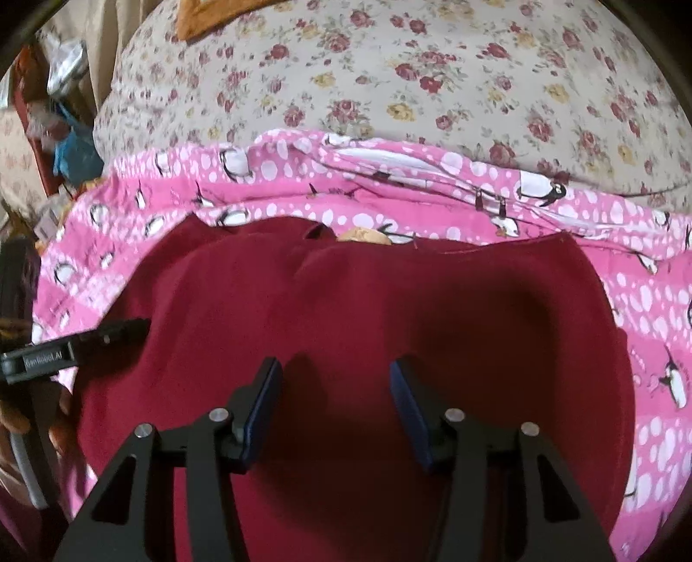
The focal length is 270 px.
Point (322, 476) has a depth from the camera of 92 millimeters.
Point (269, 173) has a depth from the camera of 260 millimeters.
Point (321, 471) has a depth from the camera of 94 millimeters.
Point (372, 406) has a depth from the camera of 107 millimeters.
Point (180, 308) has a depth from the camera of 154 millimeters.
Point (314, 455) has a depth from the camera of 99 millimeters.
